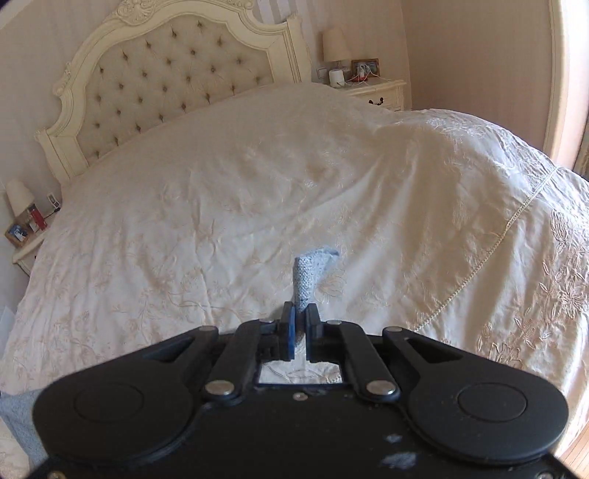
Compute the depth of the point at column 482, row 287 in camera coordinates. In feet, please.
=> roughly 1.1 ft
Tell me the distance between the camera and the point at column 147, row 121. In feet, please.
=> roughly 4.7 ft
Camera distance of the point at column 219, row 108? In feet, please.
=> roughly 4.6 ft
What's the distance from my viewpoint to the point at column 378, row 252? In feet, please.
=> roughly 1.6 ft
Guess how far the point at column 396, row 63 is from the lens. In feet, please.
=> roughly 6.1 ft
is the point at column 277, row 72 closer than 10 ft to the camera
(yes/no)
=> yes
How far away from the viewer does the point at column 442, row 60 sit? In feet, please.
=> roughly 5.1 ft
